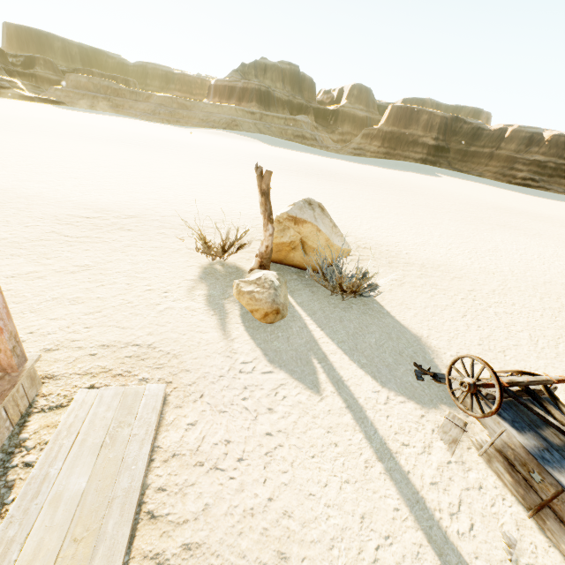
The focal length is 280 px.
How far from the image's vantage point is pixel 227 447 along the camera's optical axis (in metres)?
3.00

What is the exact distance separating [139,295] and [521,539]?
593 centimetres

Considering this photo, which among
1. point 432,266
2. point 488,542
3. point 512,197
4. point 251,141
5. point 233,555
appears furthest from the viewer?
point 251,141

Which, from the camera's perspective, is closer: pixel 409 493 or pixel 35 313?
pixel 409 493

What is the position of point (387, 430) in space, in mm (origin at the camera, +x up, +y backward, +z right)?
(-1822, -3480, 1300)

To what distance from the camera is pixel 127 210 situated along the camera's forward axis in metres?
9.40

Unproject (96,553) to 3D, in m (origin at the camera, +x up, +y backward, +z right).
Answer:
(-2.02, -2.11, -1.39)

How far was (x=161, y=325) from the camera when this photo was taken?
456cm

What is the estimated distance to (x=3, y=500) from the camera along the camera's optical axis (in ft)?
7.64

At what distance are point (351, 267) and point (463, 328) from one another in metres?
3.12

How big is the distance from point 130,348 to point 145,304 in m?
1.15

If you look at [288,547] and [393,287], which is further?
[393,287]

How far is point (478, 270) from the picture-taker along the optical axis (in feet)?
31.0

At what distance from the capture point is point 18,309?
4.38 meters

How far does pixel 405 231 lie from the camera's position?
12703 mm

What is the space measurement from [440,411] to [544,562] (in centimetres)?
154

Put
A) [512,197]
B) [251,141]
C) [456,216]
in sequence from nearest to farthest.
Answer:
[456,216], [512,197], [251,141]

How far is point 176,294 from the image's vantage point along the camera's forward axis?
5418mm

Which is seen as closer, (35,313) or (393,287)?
(35,313)

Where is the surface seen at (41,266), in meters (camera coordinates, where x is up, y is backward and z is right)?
(0.32, -5.58, -4.75)

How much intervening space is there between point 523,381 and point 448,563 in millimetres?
2196

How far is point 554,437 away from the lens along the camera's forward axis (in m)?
3.16

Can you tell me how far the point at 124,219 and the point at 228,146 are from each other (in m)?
40.5
